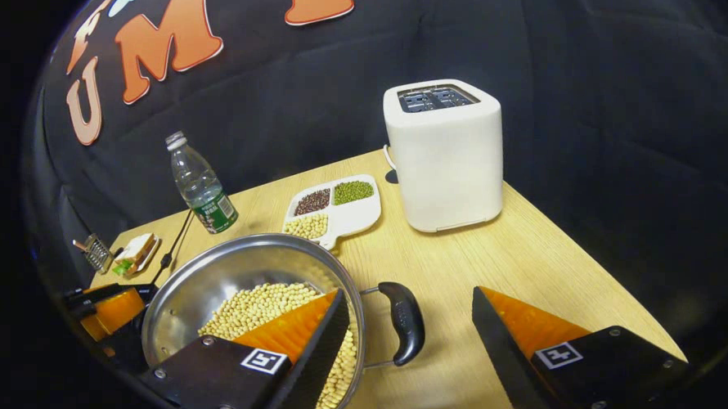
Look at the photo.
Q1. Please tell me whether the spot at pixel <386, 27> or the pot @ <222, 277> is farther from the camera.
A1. the spot at pixel <386, 27>

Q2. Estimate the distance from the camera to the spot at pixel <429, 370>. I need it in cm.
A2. 17.2 cm

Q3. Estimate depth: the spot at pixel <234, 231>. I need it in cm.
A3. 37.5 cm

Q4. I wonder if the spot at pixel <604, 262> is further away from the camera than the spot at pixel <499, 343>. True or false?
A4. true

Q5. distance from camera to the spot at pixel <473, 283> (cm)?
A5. 23.3 cm

